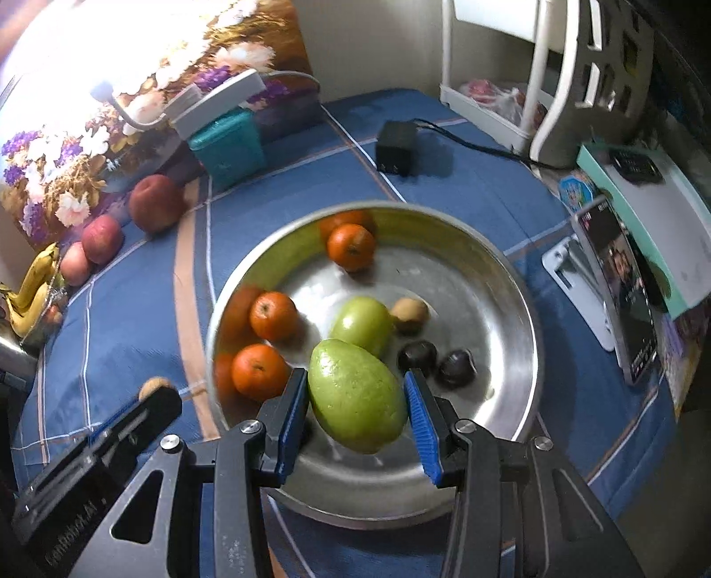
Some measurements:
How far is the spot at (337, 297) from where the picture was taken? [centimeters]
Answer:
around 21.7 cm
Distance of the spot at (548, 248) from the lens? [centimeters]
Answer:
around 21.4 cm
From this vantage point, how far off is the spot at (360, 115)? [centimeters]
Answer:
around 34.3 cm
